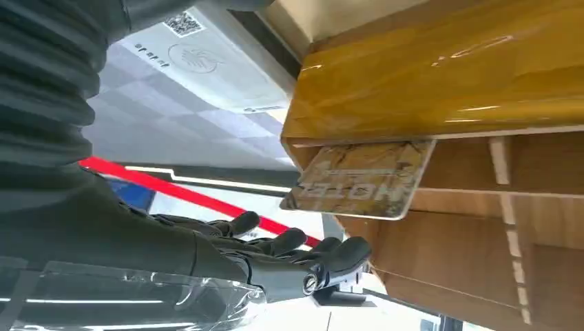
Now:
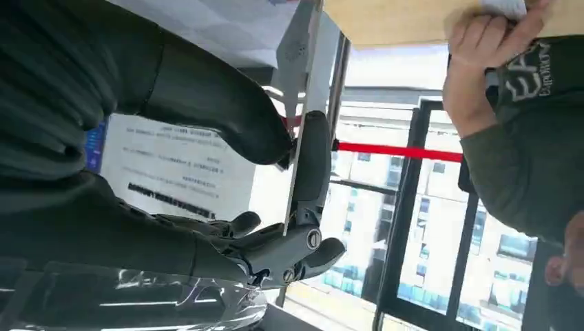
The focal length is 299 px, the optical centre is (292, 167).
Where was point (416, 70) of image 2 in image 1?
hidden
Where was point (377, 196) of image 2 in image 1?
[416, 314]
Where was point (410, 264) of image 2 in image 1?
out of view
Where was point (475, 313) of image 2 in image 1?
out of view
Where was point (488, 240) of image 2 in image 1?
out of view
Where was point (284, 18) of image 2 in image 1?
hidden
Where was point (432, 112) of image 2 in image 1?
hidden
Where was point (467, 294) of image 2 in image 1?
out of view
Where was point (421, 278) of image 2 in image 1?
out of view
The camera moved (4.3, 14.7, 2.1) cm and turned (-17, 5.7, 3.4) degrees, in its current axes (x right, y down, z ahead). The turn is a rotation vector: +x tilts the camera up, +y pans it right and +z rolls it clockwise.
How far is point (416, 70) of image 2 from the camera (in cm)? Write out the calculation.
Match in image 1: hidden, so can't triangulate
Depth by eye ≈ 255.7 cm
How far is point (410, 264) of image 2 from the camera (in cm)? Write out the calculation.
Match in image 1: out of view, so can't triangulate
Depth by eye ≈ 316.9 cm
